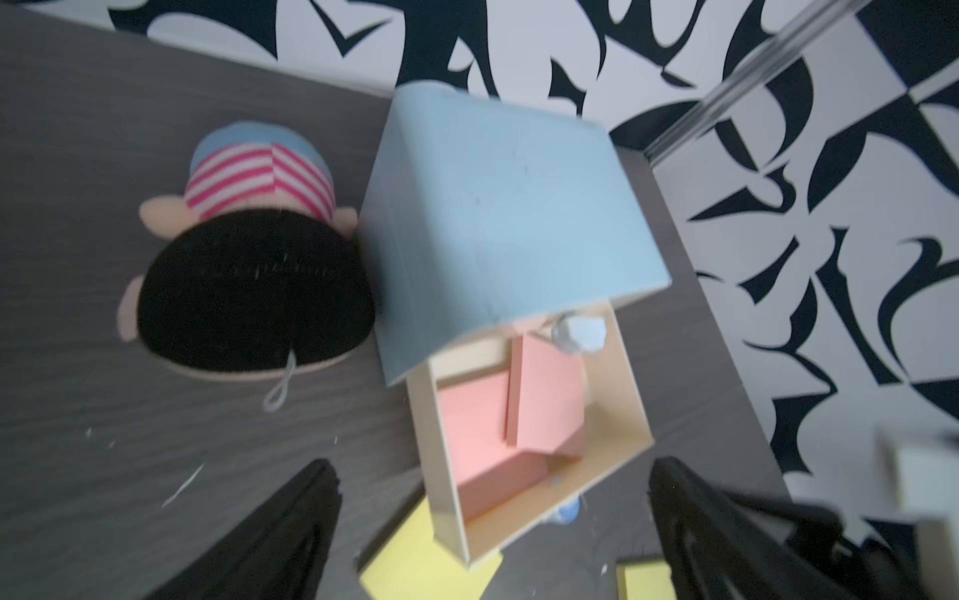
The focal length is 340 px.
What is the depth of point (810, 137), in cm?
51.3
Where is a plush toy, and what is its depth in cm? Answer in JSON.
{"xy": [251, 301], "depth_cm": 16.8}
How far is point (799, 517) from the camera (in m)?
0.196
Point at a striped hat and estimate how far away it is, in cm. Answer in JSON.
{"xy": [251, 159], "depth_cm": 21.5}
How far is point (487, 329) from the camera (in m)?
0.161
